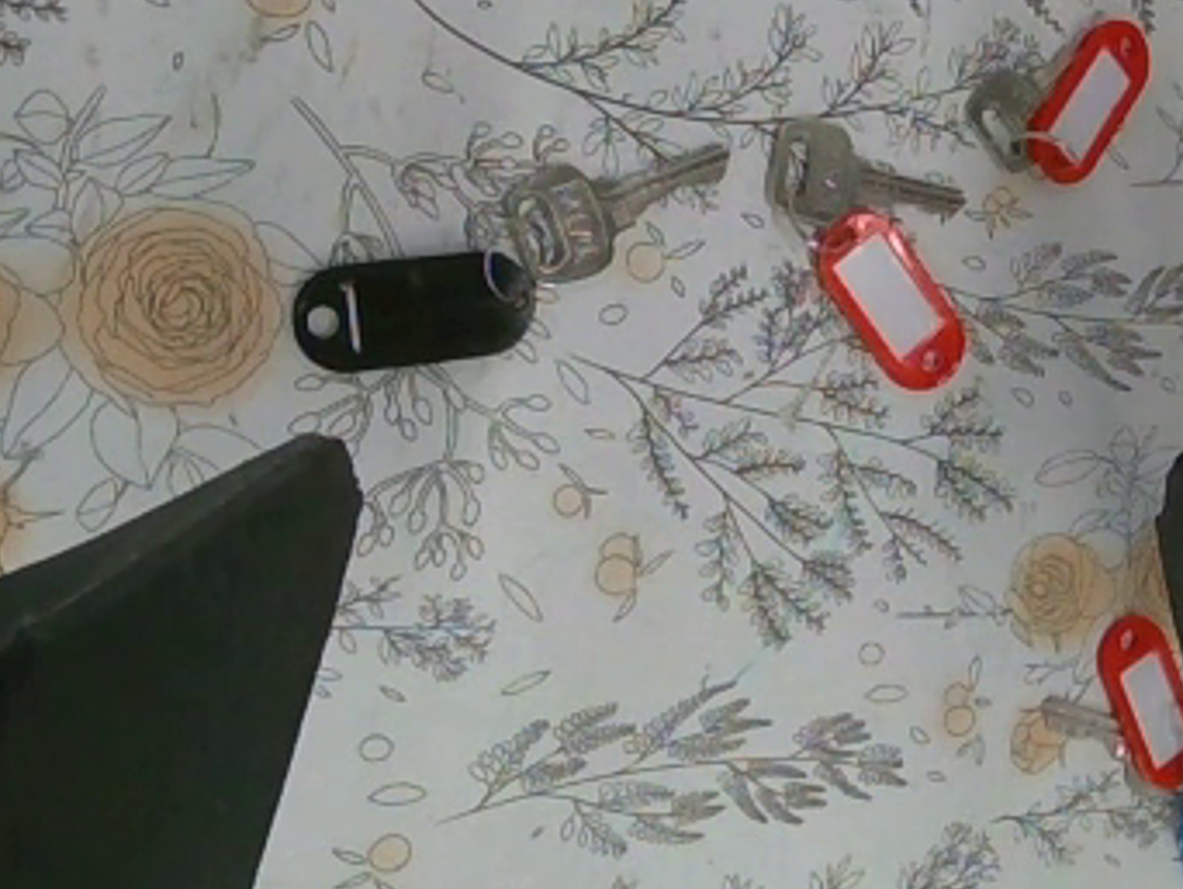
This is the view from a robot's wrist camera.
Pulling the red-tagged key at <876, 275> to centre it in the picture: is the leading edge its right or left side?
=> Left
If the arm must stay on the far side of the red-tagged key at <876, 275> from the red tag at <1084, 112>, which side of the red-tagged key at <876, 275> should it be on, left or right?
=> Left
Reading the photo row by row from the top, which of the red-tagged key at <876, 275> or the red tag at <1084, 112> would you reach first?
=> The red tag
